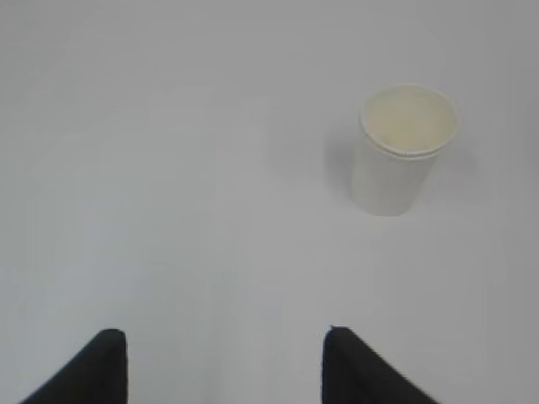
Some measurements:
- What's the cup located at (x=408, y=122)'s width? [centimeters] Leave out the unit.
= 5.9
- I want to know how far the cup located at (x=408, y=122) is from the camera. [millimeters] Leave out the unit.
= 412
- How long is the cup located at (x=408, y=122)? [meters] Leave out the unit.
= 0.102
